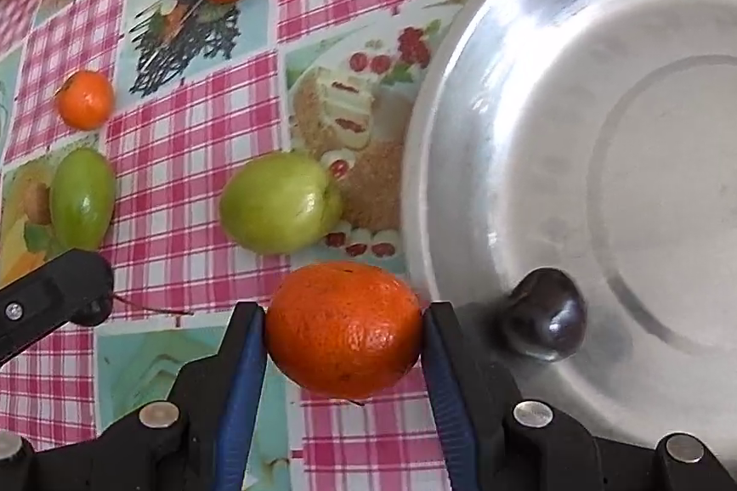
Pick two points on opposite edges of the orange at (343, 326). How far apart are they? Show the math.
Actual span ≈ 3.1 cm
Opposite edges: (331, 396), (355, 263)
Apparent span = √((355 - 331)² + (396 - 263)²) = 135 px
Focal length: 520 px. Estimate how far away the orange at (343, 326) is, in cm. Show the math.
Distance = focal length × actual span / apparent span = 520 × 3.1 / 135 = 11.9 cm
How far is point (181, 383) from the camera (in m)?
0.090
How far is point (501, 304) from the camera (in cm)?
16.3
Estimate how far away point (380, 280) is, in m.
0.116
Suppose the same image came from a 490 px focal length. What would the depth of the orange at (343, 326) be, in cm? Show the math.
Distance = focal length × actual span / apparent span = 490 × 3.1 / 135 = 11.3 cm
